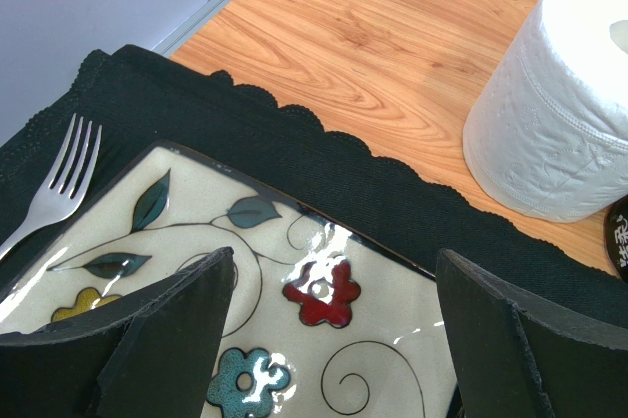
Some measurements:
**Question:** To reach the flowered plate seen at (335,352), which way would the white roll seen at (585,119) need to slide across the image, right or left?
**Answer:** Left

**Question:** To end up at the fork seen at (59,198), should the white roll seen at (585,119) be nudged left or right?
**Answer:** Left

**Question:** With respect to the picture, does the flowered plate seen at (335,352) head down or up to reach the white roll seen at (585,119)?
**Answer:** Up

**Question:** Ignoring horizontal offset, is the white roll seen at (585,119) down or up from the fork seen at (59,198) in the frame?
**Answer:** Up

